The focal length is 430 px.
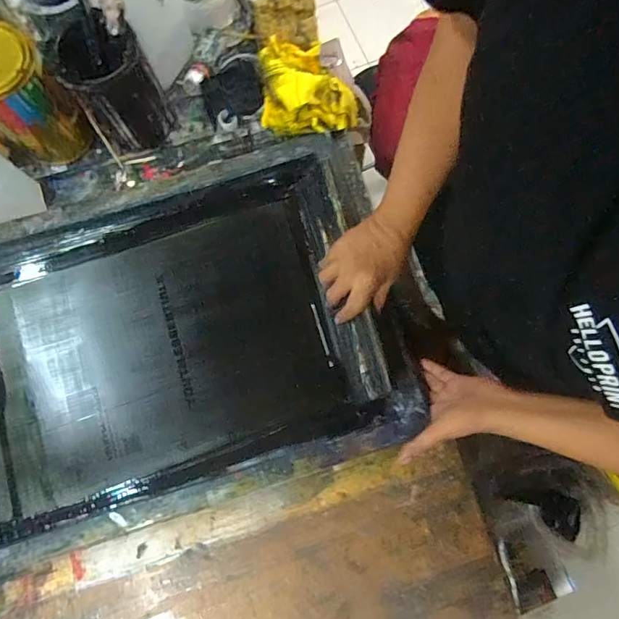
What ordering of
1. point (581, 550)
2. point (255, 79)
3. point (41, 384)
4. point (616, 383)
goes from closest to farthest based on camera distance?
1. point (616, 383)
2. point (41, 384)
3. point (255, 79)
4. point (581, 550)

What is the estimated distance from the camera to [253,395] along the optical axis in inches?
24.36

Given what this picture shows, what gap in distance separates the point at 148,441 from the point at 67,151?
0.445m

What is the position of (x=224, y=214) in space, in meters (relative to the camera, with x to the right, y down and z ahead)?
(-0.128, -0.142, 0.666)

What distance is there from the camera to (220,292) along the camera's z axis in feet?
2.151

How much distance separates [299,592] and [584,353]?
1.625ft

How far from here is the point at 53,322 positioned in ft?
2.096

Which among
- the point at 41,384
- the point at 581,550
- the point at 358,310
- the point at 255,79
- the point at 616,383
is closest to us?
the point at 616,383

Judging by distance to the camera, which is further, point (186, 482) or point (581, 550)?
point (581, 550)

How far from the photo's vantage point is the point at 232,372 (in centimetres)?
62.8

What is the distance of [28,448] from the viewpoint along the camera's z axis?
608mm

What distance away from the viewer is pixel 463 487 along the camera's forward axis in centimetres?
58.3

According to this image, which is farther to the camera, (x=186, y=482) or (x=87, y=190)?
(x=87, y=190)

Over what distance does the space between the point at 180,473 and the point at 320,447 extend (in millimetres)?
195

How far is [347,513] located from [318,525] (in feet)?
0.143

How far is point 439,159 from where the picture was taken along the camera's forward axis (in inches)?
18.50

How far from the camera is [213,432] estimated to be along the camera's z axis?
601 millimetres

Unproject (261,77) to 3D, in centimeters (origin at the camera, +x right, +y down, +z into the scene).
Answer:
(-7.1, -35.7, 68.3)

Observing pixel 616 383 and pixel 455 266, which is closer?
pixel 616 383

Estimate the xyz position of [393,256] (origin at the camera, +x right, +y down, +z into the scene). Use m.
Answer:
(0.105, -0.064, 0.524)

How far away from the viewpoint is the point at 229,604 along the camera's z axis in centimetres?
55.8

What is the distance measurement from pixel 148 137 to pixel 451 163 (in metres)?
0.449

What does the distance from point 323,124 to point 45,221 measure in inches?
16.52
